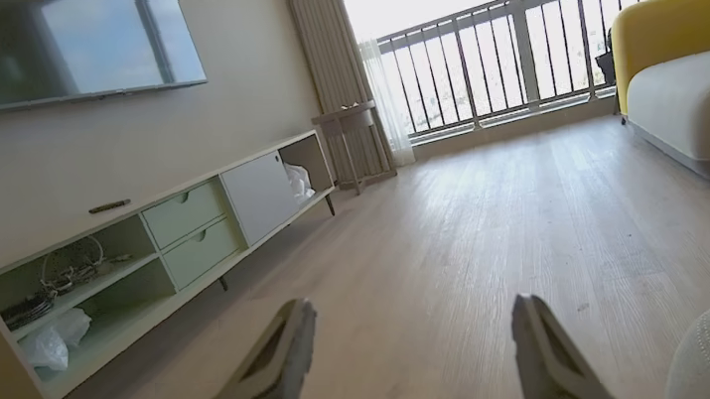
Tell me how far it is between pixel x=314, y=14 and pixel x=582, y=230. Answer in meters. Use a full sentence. The actual distance between pixel x=314, y=14 and pixel x=582, y=230 is close to 2.561 meters.
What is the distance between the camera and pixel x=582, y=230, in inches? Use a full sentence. From where the picture was taken, pixel x=582, y=230 is about 60.1 inches away.
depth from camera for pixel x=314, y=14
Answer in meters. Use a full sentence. Seen from the camera, pixel x=314, y=14 lies at a depth of 3.461 meters.
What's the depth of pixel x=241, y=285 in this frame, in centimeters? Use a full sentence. Pixel x=241, y=285 sits 214.5 centimeters from the camera.
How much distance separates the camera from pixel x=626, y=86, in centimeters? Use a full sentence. Along the camera's viewing axis, pixel x=626, y=86 is 243.9 centimeters out.
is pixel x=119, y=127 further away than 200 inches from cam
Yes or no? No.
